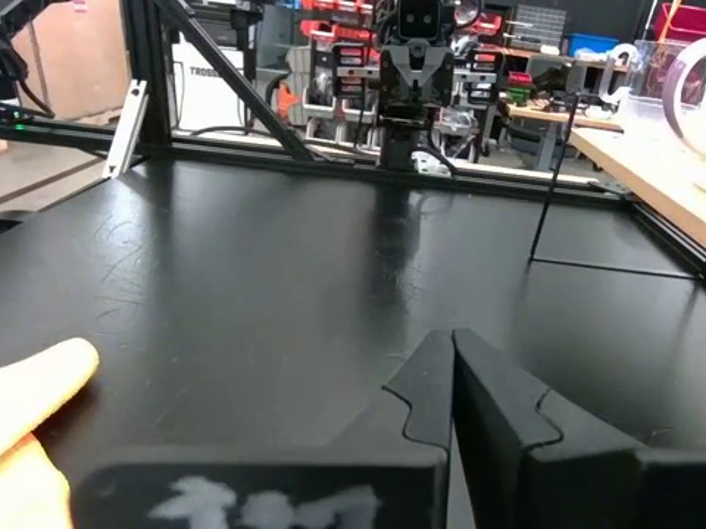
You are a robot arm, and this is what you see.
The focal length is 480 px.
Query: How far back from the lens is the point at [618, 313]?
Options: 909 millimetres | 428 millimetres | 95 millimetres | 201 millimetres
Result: 428 millimetres
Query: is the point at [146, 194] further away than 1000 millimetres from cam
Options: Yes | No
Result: No
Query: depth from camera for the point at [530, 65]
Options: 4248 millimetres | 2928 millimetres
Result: 2928 millimetres
